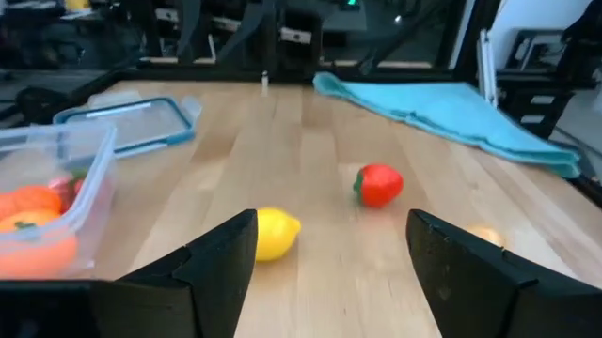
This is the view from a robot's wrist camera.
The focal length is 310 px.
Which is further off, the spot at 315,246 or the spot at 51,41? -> The spot at 51,41.
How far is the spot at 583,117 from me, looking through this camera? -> 267.5 cm.
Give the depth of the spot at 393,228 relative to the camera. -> 29.5 cm.
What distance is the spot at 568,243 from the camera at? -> 28.4 cm.
